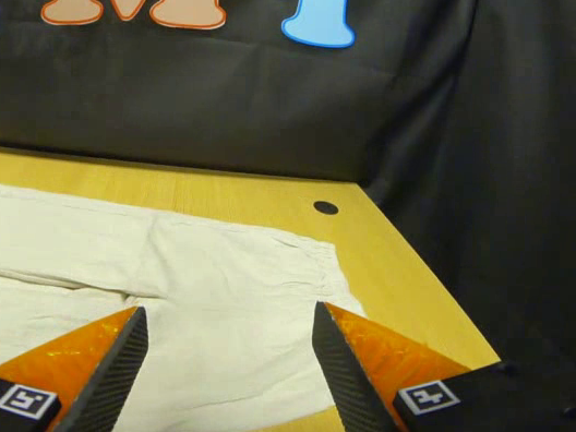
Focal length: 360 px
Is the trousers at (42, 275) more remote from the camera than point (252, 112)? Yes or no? no
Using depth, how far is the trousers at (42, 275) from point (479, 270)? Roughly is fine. Close to 895 millimeters.
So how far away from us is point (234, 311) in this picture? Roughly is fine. 414 millimeters.
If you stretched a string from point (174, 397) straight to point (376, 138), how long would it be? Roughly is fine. They're about 747 millimeters apart.
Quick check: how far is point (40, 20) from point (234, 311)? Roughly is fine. Estimated: 658 millimeters.
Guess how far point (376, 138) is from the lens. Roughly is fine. Roughly 821 millimeters.
